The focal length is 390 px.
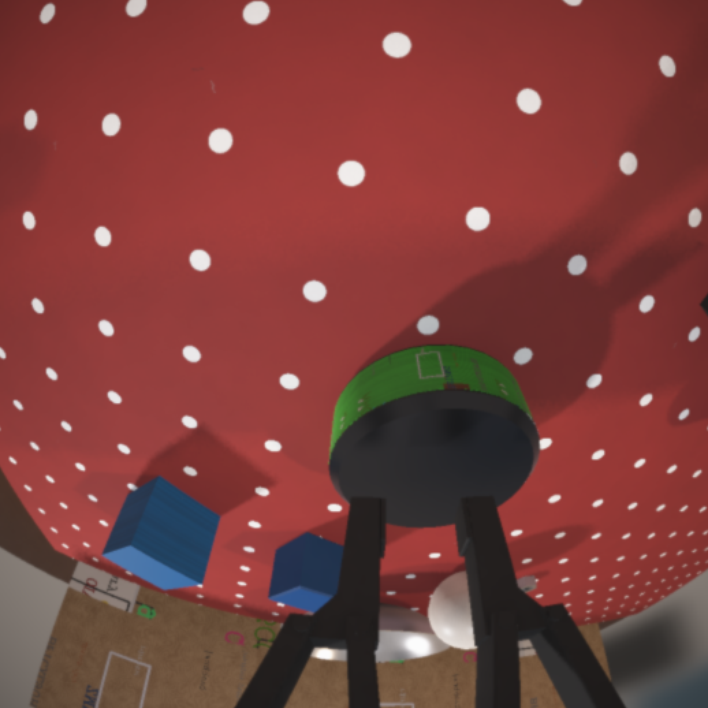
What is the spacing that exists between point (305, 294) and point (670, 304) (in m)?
0.157

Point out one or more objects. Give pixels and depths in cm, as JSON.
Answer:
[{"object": "can", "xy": [432, 433], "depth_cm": 12.6}, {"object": "ball", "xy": [453, 613], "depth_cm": 22.7}, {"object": "cube", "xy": [163, 536], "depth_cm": 18.8}, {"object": "block", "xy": [306, 572], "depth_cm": 21.1}, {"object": "nut", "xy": [526, 582], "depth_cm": 28.1}]

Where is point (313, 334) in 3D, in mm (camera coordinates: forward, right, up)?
(147, -15, 8)

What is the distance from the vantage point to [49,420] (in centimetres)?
18.9

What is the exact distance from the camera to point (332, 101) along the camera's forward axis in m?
0.098

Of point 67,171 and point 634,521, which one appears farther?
point 634,521

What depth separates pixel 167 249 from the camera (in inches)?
5.01

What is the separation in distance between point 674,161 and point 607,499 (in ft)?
0.716

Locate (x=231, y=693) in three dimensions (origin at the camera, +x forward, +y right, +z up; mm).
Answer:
(366, -171, -467)

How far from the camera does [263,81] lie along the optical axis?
0.310ft

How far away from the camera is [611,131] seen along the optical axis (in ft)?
0.310

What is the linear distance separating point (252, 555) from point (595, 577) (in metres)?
0.352

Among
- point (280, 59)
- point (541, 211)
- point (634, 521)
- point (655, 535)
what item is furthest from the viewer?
point (655, 535)

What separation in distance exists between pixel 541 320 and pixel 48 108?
0.210 m

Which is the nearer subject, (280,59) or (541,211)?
(280,59)

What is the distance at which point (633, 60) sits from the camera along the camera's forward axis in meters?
0.078

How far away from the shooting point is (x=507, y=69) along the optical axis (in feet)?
0.289

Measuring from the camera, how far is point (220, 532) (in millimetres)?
246
